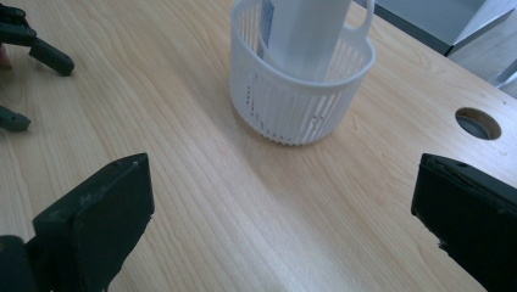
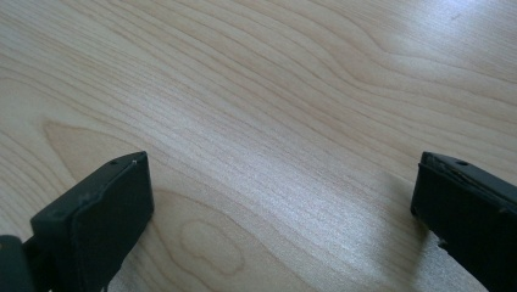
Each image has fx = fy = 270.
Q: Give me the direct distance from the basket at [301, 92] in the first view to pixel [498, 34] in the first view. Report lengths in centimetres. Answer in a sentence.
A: Between the basket at [301, 92] in the first view and pixel [498, 34] in the first view, the distance is 210.4 cm.
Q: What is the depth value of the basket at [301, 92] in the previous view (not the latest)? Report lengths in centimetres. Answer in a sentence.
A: The camera sees the basket at [301, 92] in the previous view (not the latest) at a depth of 19.1 cm.
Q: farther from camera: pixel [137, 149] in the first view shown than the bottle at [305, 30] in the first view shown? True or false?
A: True
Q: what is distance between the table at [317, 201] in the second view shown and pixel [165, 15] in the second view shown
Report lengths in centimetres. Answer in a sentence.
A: A straight line from the table at [317, 201] in the second view shown to pixel [165, 15] in the second view shown would be 12.6 cm long.
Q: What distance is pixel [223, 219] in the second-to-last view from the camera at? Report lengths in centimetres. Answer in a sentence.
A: Measured from the camera, pixel [223, 219] in the second-to-last view is 21.9 cm away.
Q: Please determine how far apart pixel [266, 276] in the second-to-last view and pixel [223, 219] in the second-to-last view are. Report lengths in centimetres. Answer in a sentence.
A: The distance from pixel [266, 276] in the second-to-last view to pixel [223, 219] in the second-to-last view is 5.5 cm.
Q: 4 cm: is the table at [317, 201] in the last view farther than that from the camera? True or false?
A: True
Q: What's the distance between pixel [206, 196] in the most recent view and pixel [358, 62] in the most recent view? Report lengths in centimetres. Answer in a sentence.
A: The direct distance between pixel [206, 196] in the most recent view and pixel [358, 62] in the most recent view works out to 9.5 cm.
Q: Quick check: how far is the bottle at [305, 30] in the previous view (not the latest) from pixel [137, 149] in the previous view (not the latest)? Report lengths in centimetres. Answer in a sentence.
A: The estimated distance from pixel [137, 149] in the previous view (not the latest) to the bottle at [305, 30] in the previous view (not the latest) is 18.4 cm.
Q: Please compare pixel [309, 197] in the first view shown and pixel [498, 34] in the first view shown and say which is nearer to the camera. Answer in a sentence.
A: Between pixel [309, 197] in the first view shown and pixel [498, 34] in the first view shown, the lens is nearest to pixel [309, 197] in the first view shown.
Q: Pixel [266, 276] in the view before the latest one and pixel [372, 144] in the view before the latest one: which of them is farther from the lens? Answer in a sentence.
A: In terms of distance to the camera, between pixel [266, 276] in the view before the latest one and pixel [372, 144] in the view before the latest one the larger belongs to pixel [372, 144] in the view before the latest one.
